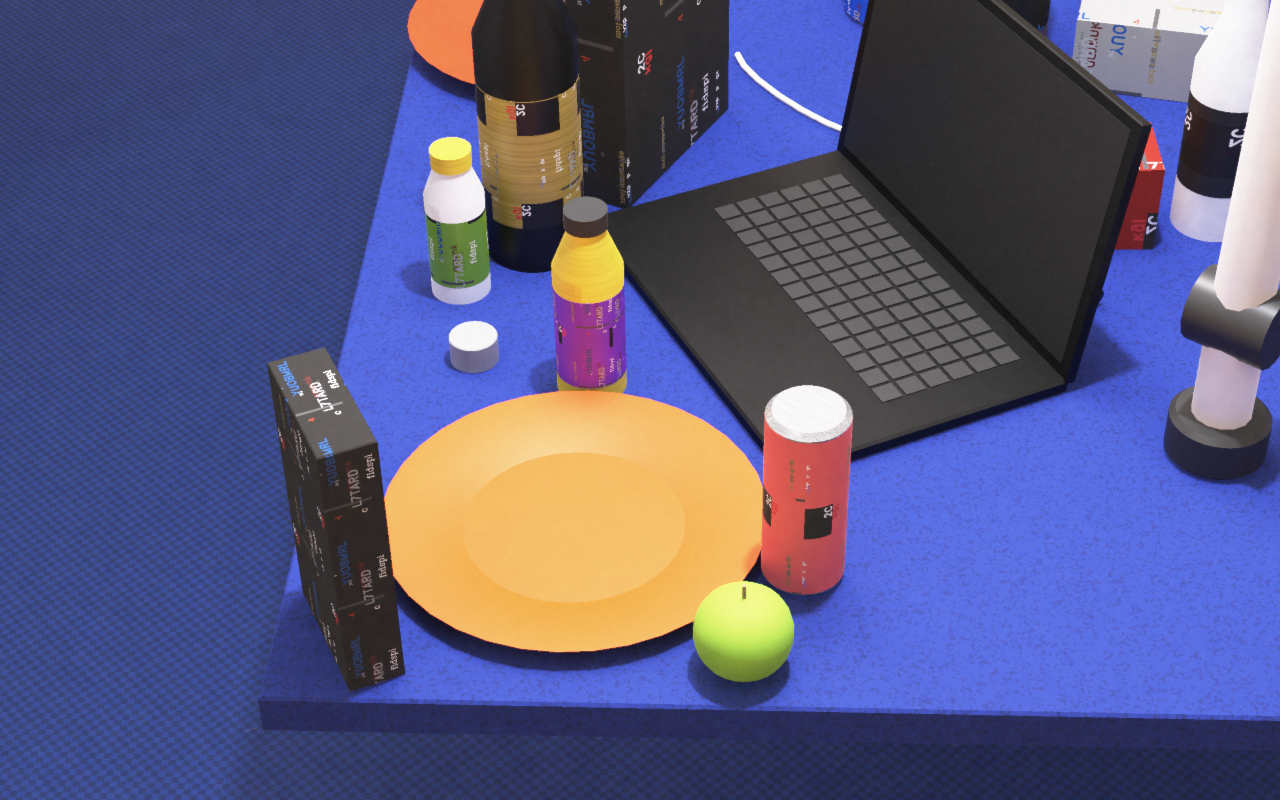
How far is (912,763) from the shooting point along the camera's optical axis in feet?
7.76

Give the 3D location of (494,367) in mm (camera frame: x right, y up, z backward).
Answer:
(-104, 23, -1589)

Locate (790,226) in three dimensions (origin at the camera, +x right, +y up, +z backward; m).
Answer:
(0.115, 0.132, -1.697)

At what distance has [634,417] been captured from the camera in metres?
1.52

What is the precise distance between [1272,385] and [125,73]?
7.775 ft

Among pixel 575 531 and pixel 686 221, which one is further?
pixel 686 221

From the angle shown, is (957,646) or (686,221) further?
(686,221)

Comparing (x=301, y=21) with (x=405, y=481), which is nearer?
(x=405, y=481)

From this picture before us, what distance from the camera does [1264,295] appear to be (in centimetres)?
140.2

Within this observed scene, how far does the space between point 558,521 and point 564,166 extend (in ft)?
1.00

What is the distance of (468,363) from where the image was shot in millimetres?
1579

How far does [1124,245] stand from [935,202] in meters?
0.15

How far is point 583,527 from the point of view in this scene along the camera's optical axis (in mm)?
1450

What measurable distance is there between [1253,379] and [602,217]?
0.44m

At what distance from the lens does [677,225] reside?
1.70m

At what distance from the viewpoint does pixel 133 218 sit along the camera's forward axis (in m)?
3.19

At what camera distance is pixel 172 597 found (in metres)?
2.58
